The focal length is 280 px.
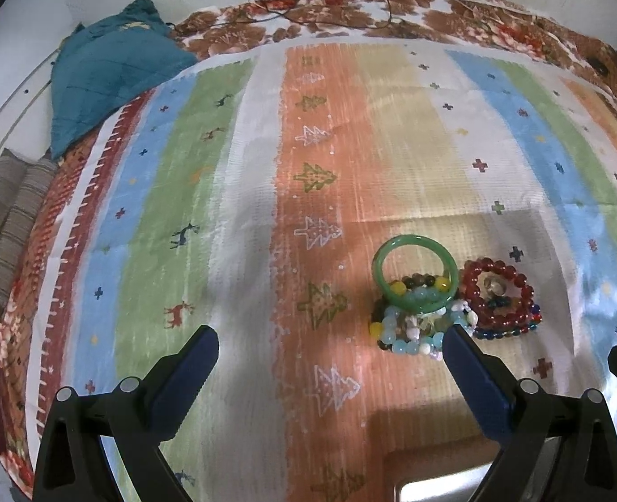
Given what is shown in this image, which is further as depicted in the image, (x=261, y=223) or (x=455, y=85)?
(x=455, y=85)

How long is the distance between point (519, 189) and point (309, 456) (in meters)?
0.338

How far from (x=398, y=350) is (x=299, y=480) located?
0.130 m

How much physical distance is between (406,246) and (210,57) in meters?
0.569

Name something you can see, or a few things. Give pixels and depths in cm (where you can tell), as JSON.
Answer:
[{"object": "teal cushion", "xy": [111, 78]}, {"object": "red beaded bracelet", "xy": [498, 299]}, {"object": "pale blue beaded bracelet", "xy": [409, 335]}, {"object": "green bangle", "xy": [414, 272]}, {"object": "striped cloth", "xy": [245, 208], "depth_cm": 27.4}]

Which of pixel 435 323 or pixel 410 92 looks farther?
pixel 410 92

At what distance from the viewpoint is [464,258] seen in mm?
222

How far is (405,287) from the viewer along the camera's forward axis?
217 mm

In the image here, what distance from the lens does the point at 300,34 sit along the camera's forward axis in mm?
461

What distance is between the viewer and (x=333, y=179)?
0.909 ft

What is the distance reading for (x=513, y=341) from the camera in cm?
18.0

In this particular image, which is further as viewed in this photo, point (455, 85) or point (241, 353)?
point (455, 85)

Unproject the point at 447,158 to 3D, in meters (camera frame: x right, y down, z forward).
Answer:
(0.156, -0.107, 0.272)

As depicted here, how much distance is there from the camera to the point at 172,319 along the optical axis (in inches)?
9.19

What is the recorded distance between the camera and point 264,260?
0.244 m

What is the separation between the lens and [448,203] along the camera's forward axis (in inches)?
9.75

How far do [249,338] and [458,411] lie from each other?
0.180 m

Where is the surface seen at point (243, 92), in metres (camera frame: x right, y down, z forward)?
(-0.107, -0.249, 0.376)
